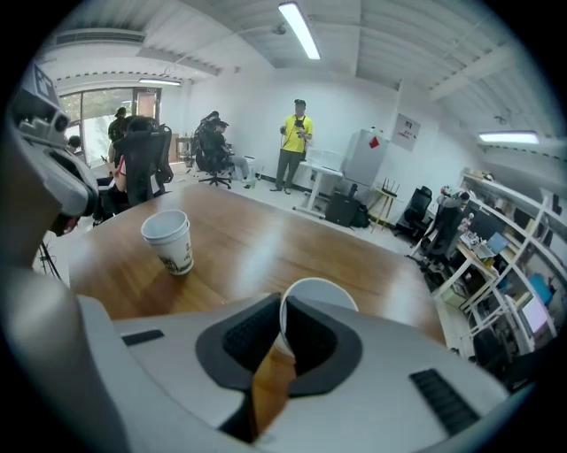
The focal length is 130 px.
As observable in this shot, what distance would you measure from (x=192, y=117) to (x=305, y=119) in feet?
12.477

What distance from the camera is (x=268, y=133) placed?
2.672m

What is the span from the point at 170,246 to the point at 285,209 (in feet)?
6.571

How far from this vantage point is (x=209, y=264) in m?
0.245

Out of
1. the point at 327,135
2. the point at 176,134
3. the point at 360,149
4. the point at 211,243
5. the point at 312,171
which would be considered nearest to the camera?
the point at 211,243

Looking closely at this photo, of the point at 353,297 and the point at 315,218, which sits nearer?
the point at 353,297

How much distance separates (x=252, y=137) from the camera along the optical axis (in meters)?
2.842

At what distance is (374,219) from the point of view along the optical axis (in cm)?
231.6

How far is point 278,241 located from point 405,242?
287.0cm

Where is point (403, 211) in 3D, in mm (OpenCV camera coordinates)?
(2439, -273, 2146)

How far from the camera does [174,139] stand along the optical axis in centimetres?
322.8

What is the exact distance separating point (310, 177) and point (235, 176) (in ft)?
5.544

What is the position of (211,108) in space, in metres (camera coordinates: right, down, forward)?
(-1.980, -3.254, 2.774)

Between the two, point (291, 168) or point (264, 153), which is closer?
point (291, 168)

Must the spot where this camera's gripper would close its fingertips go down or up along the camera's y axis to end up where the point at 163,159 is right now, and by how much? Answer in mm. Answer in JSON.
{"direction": "up", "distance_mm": 766}

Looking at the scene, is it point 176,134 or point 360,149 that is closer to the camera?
point 360,149

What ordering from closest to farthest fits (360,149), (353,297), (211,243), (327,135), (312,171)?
(353,297)
(211,243)
(360,149)
(327,135)
(312,171)

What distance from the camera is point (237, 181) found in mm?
2822

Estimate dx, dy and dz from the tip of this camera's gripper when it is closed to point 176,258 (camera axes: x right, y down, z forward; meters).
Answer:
(-0.162, 0.002, 0.073)

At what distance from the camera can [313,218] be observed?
2.049 metres

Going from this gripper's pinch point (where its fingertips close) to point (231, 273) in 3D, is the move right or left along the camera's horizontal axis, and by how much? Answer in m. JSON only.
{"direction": "left", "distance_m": 0.090}

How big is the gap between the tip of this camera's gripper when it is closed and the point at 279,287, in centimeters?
14.6

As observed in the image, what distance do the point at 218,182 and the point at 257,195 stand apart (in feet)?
2.949

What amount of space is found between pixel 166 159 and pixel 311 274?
197.9cm

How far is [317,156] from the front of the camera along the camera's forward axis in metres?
1.859

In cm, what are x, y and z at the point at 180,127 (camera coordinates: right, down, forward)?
(-339.6, -323.3, 322.9)

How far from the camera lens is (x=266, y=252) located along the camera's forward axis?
303 millimetres
